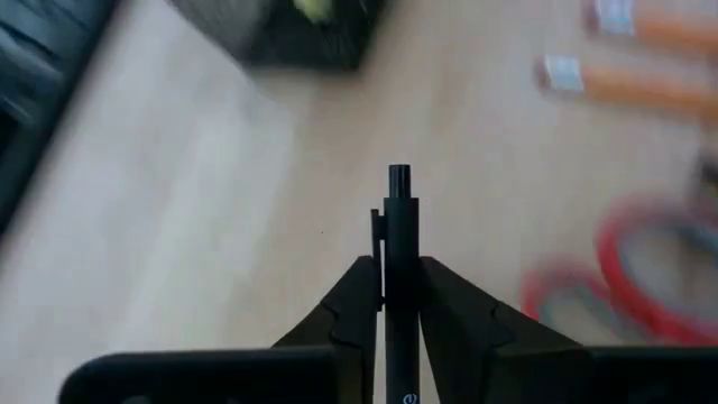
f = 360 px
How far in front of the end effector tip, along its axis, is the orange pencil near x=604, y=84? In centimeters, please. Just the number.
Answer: 7.2
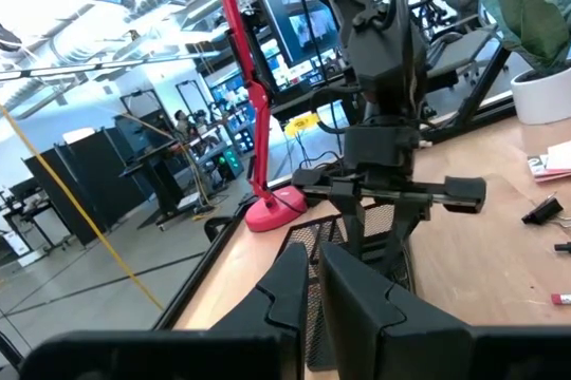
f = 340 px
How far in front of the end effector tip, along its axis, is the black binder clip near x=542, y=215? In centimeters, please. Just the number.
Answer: 22.3
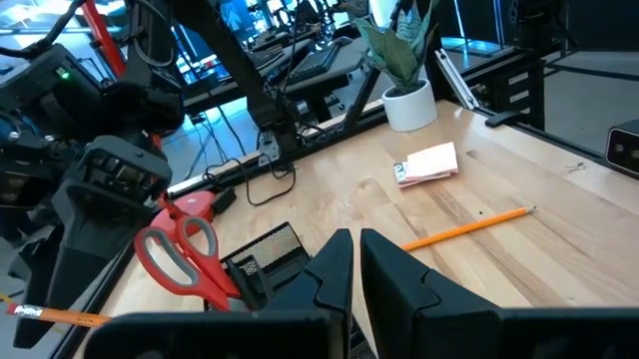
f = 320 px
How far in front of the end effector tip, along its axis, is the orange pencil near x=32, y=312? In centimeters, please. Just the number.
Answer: 6.9
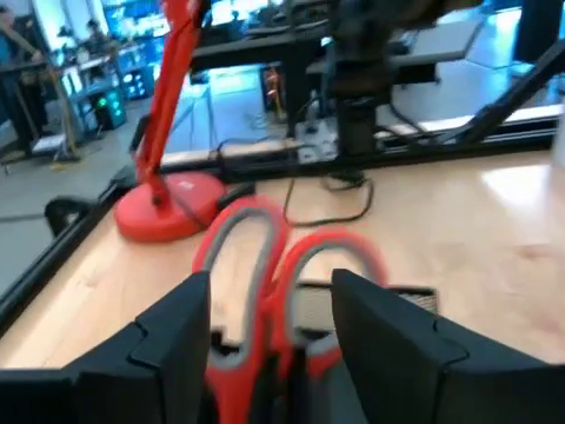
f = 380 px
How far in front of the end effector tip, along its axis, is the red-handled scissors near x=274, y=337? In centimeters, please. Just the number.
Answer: 1.2
